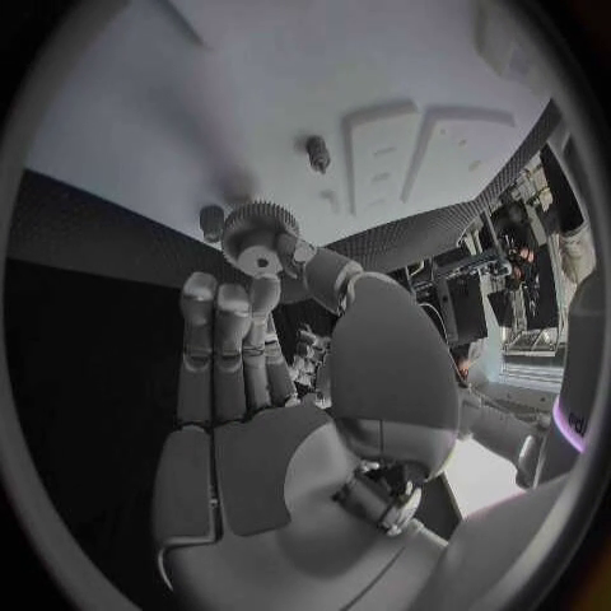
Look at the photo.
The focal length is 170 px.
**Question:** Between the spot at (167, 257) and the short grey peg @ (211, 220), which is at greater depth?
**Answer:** spot at (167, 257)

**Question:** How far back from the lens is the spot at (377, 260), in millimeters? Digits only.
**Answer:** 404

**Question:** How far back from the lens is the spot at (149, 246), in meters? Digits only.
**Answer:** 0.137

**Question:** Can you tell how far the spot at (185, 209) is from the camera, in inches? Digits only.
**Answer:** 4.6

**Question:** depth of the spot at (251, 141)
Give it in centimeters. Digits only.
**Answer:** 8.5

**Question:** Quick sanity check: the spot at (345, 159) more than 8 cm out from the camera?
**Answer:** yes

